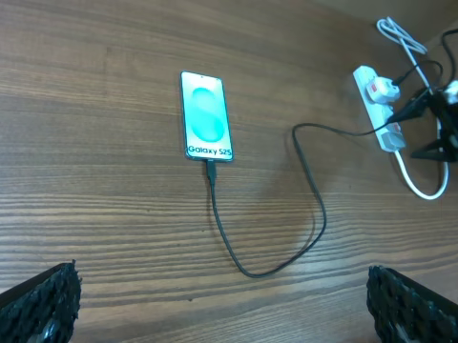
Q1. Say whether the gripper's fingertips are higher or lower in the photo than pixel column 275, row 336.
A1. The gripper's fingertips are higher in the photo.

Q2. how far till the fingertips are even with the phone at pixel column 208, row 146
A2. The forward distance from the fingertips along the gripper's pointing direction to the phone at pixel column 208, row 146 is 33.0 centimeters.

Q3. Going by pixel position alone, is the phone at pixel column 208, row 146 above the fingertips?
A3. Yes.

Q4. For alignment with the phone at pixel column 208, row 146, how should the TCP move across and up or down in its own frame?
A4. In gripper coordinates, pointing the fingers straight at the phone at pixel column 208, row 146 calls for a shift of 2.9 centimeters to the left and 8.4 centimeters down.

